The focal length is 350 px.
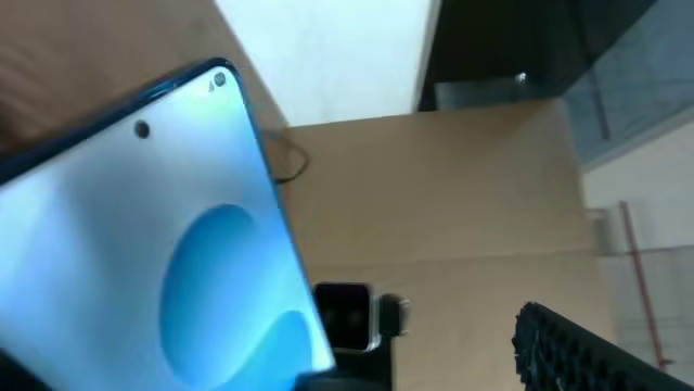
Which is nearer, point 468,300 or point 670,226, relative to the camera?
point 468,300

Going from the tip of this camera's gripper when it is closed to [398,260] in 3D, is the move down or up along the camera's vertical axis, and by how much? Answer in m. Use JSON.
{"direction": "down", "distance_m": 0.131}

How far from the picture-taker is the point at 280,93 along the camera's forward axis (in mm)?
856

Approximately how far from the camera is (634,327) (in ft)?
8.404

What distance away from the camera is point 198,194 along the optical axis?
7.7 cm

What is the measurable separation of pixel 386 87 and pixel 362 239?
0.389 m

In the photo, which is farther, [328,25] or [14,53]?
[328,25]

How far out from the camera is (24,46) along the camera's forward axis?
0.240m

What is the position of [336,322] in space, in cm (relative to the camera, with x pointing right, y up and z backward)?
(-0.8, -7.9, -22.1)

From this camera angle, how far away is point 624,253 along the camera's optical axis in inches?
102.18

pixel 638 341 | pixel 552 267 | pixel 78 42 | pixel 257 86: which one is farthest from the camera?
pixel 638 341

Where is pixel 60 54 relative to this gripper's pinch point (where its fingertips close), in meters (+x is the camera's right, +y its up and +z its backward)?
(-0.221, 0.142, -0.172)

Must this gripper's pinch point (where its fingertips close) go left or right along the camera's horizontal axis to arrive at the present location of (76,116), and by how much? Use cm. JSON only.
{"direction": "left", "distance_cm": 21.8}

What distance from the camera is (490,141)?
0.922 meters

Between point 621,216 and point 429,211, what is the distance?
97.02 inches

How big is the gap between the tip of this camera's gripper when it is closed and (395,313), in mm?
135

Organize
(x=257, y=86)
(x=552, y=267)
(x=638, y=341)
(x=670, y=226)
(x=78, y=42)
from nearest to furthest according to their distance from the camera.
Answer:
1. (x=78, y=42)
2. (x=257, y=86)
3. (x=552, y=267)
4. (x=670, y=226)
5. (x=638, y=341)

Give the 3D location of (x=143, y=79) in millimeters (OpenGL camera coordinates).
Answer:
(-217, 122, -367)

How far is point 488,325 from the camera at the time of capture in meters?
0.849

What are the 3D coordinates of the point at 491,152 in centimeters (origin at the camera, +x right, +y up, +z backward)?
(37.0, 11.3, -91.6)

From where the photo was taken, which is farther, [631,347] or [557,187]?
[631,347]

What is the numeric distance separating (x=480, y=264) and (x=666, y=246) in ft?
8.663

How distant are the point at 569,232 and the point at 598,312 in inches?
7.51

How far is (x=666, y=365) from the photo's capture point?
8.124 ft

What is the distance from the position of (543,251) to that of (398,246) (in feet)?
1.161

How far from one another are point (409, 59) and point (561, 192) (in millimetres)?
509

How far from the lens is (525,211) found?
0.880 meters
